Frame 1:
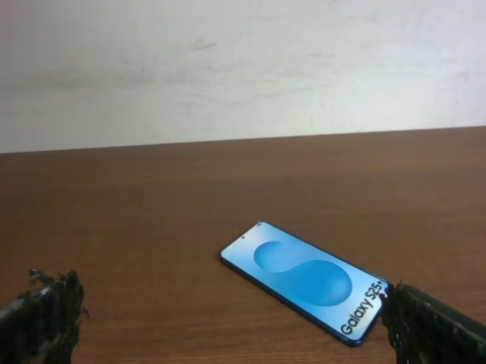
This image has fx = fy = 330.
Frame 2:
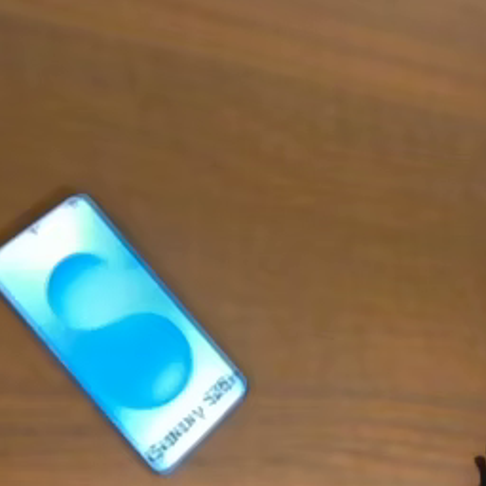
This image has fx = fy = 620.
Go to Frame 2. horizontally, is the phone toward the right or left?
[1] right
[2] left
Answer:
2
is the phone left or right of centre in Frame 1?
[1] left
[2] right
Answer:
2
